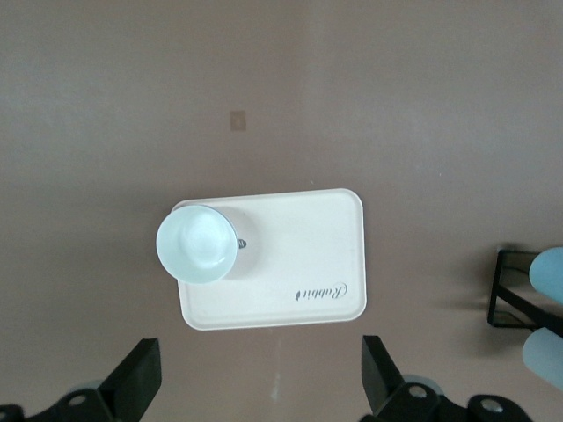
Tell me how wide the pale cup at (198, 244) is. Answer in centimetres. 12 centimetres.
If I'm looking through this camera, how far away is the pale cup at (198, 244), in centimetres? 54 centimetres.
